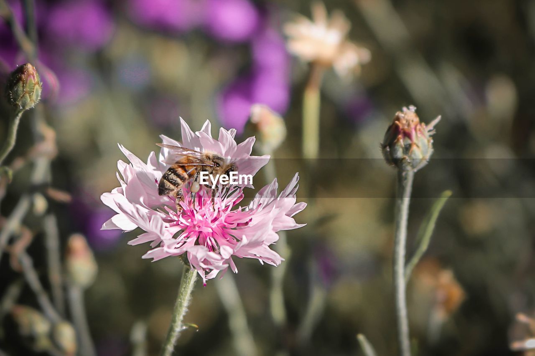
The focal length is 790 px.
How far is the green flower bud at (408, 140) from the honey bee at (189, 171)?
A. 1.5 inches B. 3.2 inches
-> A.
What's the camera's distance to the green flower bud at (408, 140)?
A. 9.9 inches B. 1.8 inches C. 5.5 inches D. 3.1 inches
-> C.
how wide would u say the green flower bud at (408, 140) is
-> 0.3 inches
Along whichever side is longest, how long is the honey bee?
A. 1.1 inches B. 0.5 inches
-> B.
Camera-to-honey bee range?
A. 5.5 inches B. 2.8 inches
-> A.
